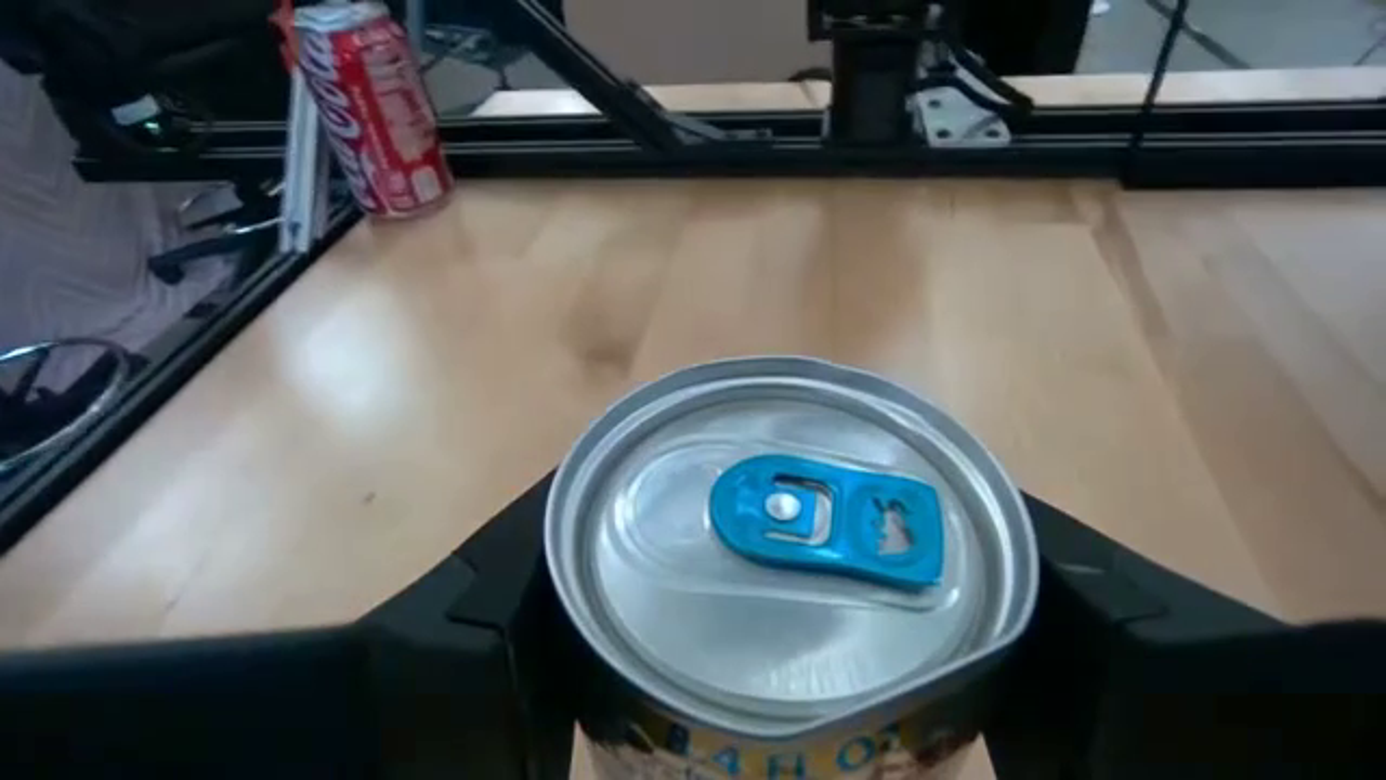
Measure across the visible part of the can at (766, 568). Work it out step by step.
Actual size ≈ 5.2 cm
Edge pixels: (551, 568), (1036, 568)
Size in pixels = 1036 − 551 = 485 px
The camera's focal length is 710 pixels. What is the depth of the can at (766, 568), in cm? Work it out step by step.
Depth = focal length × actual size / size in pixels = 710 × 5.2 / 485 = 7.6 cm
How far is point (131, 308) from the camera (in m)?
2.08
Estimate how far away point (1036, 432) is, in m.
0.29
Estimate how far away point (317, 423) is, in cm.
32.9
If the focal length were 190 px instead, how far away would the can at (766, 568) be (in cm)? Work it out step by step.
Depth = focal length × actual size / size in pixels = 190 × 5.2 / 485 = 2.0 cm
